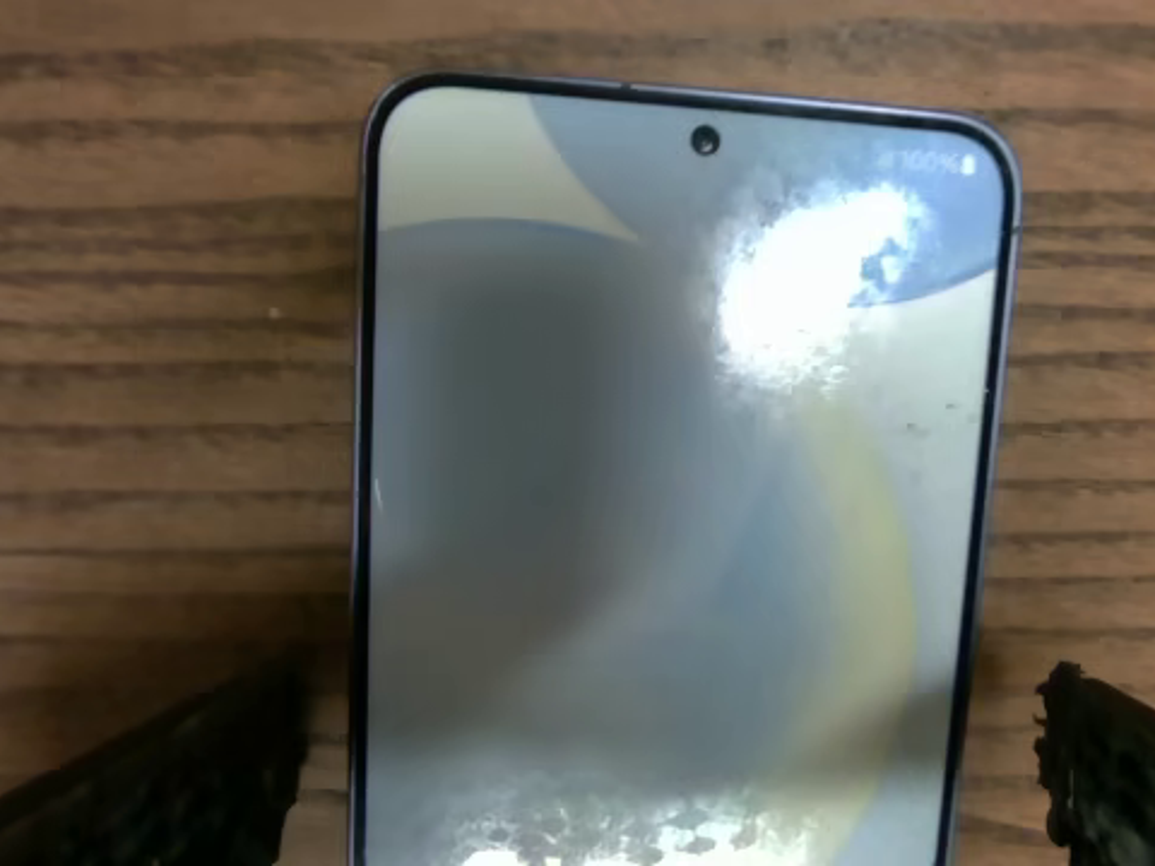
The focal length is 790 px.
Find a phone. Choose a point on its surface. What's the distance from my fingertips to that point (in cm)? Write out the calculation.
Where the fingertips would meet: at (670, 711), depth ~ 9.5 cm
Phone: at (689, 273), depth ~ 9.4 cm
Forward = object depth - fingertip depth = 9.4 - 9.5 = -0.1 cm
Right of the fingertips ~ 0.2 cm
Down from the fingertips ~ -5.3 cm
Total distance = sqrt(forward**2 + right**2 + down**2) = sqrt((-0.1)**2 + 0.2**2 + (-5.3)**2) = 5.3 cm
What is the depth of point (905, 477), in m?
0.101
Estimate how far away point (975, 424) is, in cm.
10.1
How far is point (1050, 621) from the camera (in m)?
0.108
